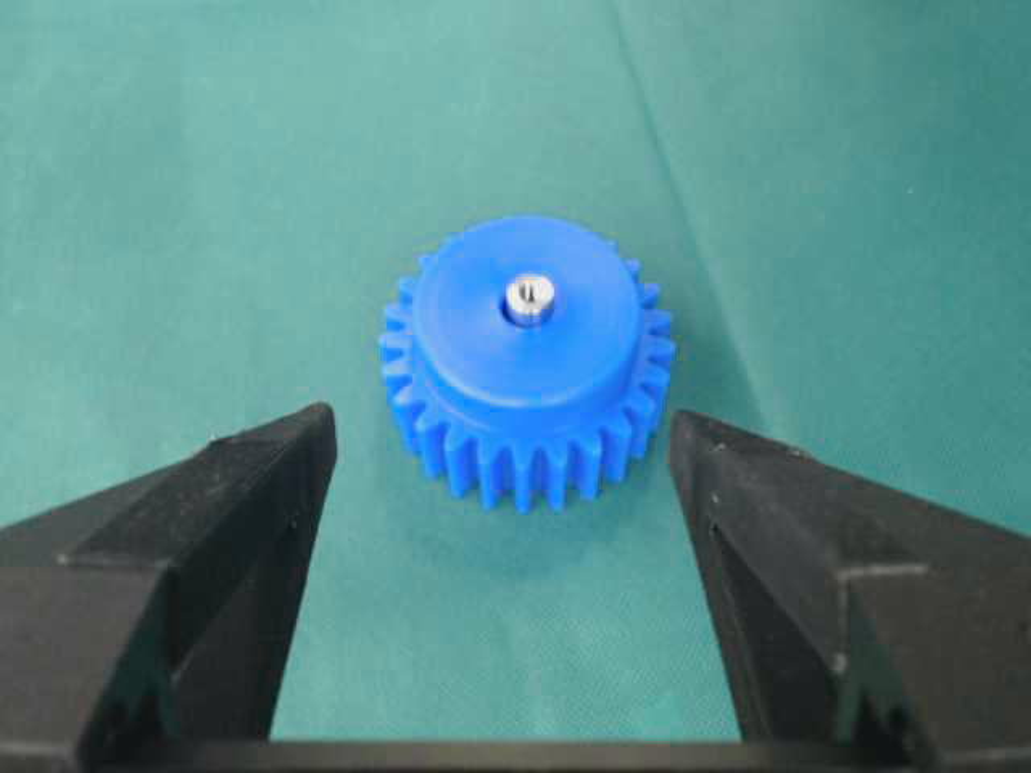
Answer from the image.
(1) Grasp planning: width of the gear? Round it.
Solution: Approximately 3 inches.
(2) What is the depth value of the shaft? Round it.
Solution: Approximately 11 inches.
